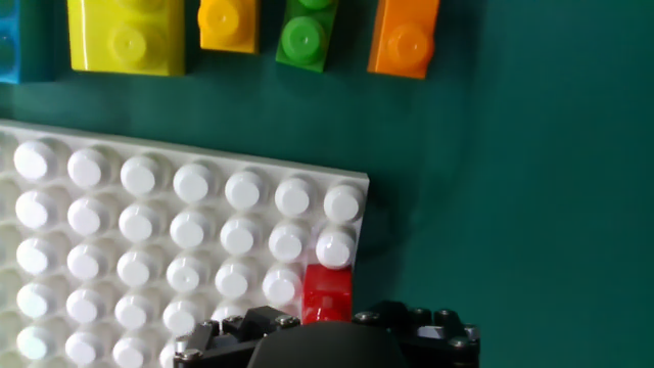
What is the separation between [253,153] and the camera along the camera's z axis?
0.326m

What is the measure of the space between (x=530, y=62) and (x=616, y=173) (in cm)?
10.8

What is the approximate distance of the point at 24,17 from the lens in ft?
0.880

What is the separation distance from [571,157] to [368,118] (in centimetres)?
15.3

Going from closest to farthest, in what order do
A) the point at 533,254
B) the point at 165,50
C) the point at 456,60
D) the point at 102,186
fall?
the point at 165,50 < the point at 102,186 < the point at 456,60 < the point at 533,254

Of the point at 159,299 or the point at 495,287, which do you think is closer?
the point at 159,299

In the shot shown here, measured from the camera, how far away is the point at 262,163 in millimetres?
300

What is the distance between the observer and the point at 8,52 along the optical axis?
0.263 metres

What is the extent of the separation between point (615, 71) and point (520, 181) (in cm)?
10.0

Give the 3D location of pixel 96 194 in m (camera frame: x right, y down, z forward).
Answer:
(-0.149, 0.003, 0.296)

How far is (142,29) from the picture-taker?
0.834 ft

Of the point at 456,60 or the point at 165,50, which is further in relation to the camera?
the point at 456,60

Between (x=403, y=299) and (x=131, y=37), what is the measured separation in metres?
0.259

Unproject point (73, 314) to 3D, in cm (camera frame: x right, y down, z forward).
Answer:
(-16.9, 8.1, 30.4)

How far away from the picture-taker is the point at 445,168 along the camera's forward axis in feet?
1.104

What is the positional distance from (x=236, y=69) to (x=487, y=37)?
17.2cm

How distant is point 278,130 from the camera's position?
0.324m

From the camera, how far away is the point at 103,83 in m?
0.311

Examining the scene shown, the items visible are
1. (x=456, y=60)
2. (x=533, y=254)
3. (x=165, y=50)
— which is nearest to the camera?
(x=165, y=50)

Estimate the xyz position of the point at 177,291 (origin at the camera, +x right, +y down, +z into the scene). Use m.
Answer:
(-0.104, 0.068, 0.313)

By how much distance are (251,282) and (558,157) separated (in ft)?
0.779

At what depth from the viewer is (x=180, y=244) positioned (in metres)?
0.300
